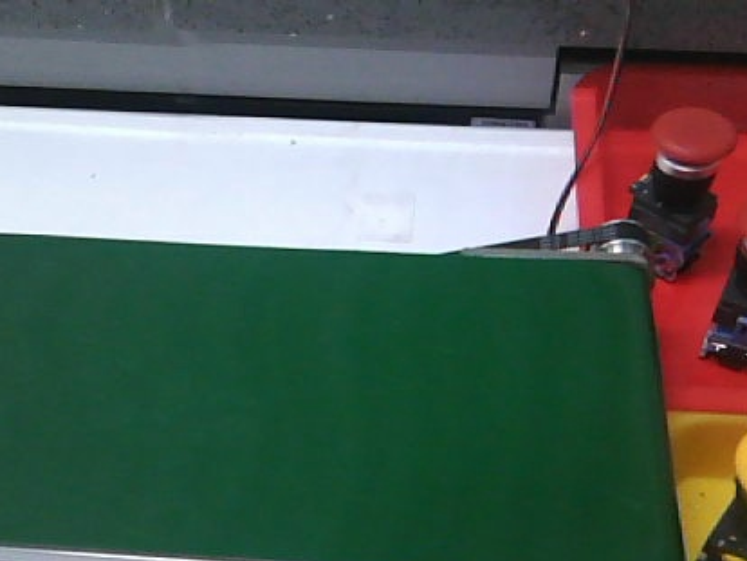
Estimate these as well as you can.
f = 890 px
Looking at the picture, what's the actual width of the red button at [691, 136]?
About 3.5 cm across.
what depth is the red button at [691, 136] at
Roughly 39.9 cm.
